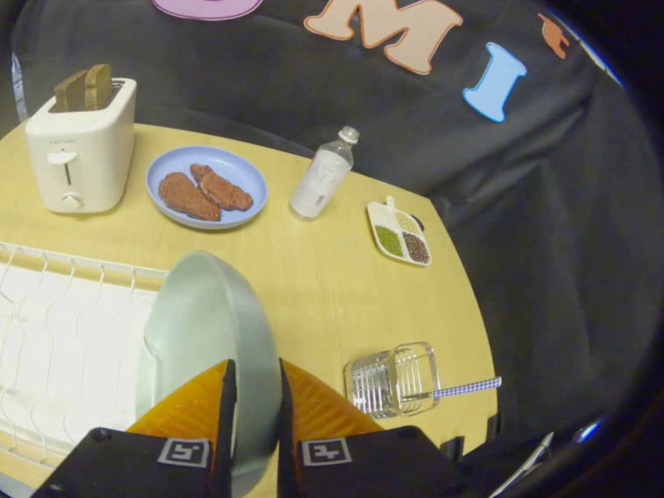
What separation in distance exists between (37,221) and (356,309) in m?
0.520

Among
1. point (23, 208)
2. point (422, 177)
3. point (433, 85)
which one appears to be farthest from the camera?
point (422, 177)

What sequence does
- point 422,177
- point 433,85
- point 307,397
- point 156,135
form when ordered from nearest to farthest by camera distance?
point 307,397 < point 156,135 < point 433,85 < point 422,177

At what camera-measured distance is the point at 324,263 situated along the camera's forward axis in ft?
1.541

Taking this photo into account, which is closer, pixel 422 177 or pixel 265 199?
pixel 265 199

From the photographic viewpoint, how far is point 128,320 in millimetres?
252

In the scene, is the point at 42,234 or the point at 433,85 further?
the point at 433,85

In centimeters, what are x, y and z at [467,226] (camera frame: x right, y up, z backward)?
(53.2, 9.9, -102.2)

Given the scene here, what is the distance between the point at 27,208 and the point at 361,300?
56.9cm

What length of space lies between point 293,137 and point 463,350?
73.8cm

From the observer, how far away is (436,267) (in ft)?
2.076

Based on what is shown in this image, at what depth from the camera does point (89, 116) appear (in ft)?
0.690

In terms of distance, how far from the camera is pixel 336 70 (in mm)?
590

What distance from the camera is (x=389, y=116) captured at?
0.710 metres

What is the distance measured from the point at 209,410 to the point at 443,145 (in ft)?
2.969

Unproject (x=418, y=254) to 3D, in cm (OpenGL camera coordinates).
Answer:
(18.8, -1.2, -60.1)

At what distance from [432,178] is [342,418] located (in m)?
0.906

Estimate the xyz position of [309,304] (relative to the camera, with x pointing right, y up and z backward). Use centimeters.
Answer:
(-3.1, -9.0, -40.4)

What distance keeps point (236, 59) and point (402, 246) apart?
0.629 m

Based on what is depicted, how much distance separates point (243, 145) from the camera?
587mm

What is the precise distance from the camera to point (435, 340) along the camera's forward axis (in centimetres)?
49.0

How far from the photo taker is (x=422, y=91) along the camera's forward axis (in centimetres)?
64.9

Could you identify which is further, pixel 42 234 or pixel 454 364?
pixel 454 364
